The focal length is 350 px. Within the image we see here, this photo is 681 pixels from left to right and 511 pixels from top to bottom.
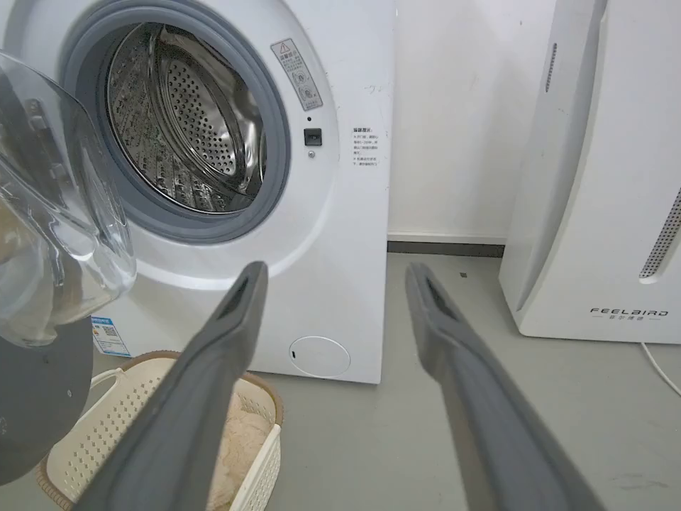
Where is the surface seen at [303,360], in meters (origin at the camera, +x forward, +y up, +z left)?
(0.649, -0.195, 0.068)

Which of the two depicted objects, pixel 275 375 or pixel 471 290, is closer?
pixel 275 375

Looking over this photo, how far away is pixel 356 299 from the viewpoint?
55.2cm

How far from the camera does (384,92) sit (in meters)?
0.385

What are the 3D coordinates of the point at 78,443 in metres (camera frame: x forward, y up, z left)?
(0.479, -0.270, 0.376)

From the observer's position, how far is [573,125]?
1.798 feet

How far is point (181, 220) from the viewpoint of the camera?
1.882 ft

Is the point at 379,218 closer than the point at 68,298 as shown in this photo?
No

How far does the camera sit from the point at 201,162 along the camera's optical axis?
87.2 centimetres

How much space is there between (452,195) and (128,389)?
85.9 centimetres

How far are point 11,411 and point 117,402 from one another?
0.368 metres

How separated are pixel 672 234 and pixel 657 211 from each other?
0.060 m

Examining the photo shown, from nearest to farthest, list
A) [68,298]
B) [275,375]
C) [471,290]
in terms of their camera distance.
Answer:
[68,298]
[275,375]
[471,290]

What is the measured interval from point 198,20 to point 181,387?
0.456 metres

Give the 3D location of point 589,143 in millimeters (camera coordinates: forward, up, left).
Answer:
(525, 168, -375)

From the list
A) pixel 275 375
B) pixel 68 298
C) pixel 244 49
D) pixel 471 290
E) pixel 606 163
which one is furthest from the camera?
pixel 471 290

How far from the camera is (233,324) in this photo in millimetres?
87

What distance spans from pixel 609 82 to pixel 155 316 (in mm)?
817

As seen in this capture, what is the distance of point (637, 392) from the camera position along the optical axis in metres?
0.647

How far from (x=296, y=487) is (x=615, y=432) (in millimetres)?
539

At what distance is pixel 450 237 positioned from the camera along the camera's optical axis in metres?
1.029

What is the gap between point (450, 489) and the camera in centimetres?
52.3

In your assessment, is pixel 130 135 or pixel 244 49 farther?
pixel 130 135
